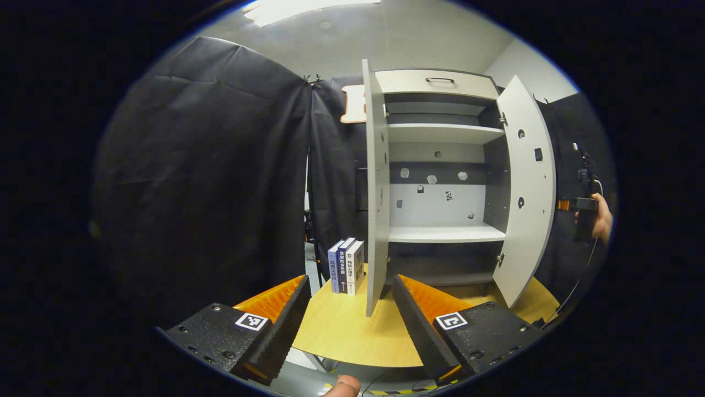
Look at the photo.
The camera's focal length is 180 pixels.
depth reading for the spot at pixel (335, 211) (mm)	970
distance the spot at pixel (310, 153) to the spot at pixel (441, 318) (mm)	988
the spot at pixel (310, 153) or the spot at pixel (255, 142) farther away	spot at pixel (310, 153)
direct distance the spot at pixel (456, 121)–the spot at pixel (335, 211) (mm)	843
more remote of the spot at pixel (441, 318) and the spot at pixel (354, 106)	spot at pixel (354, 106)
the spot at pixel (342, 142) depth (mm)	918
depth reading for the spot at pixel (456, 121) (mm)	663
